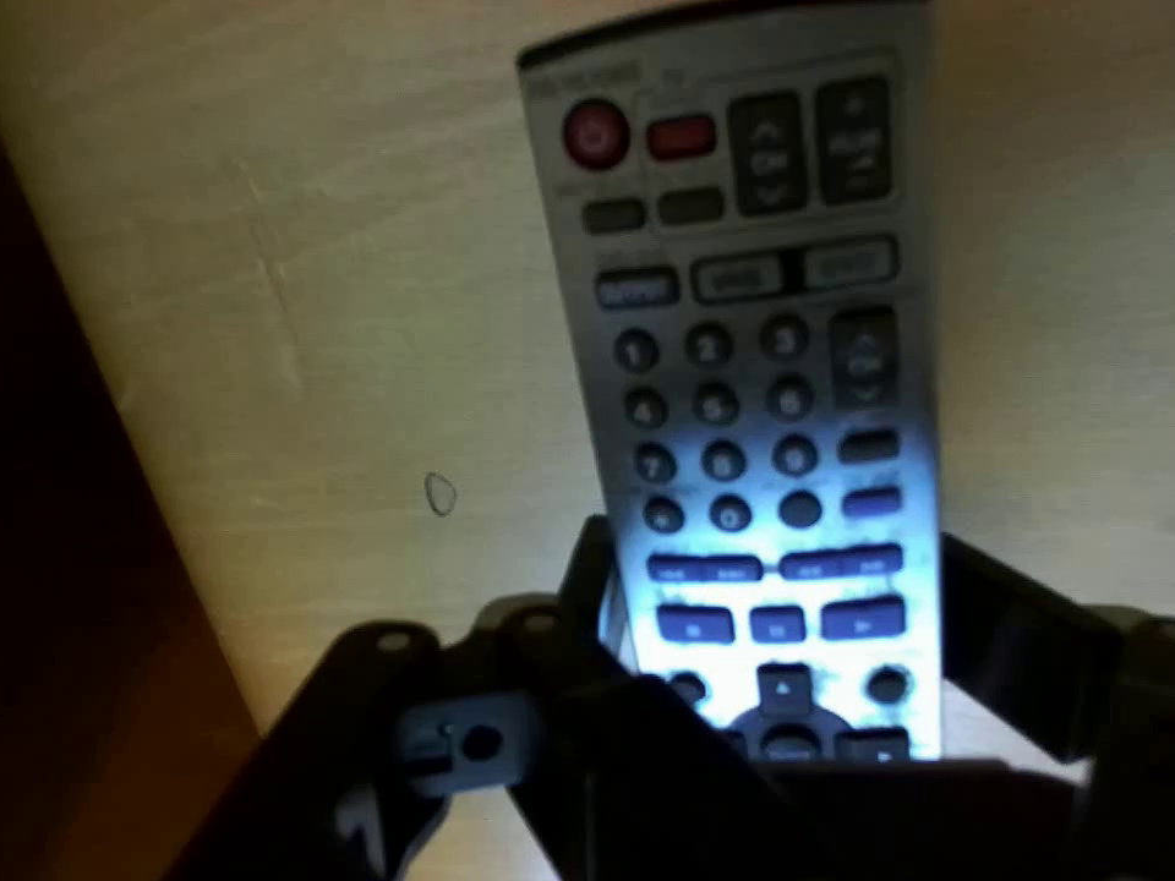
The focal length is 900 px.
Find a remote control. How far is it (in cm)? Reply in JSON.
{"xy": [728, 126], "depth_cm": 11.1}
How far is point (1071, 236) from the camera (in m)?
0.182
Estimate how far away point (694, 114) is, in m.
0.111
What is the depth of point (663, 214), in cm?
11.7
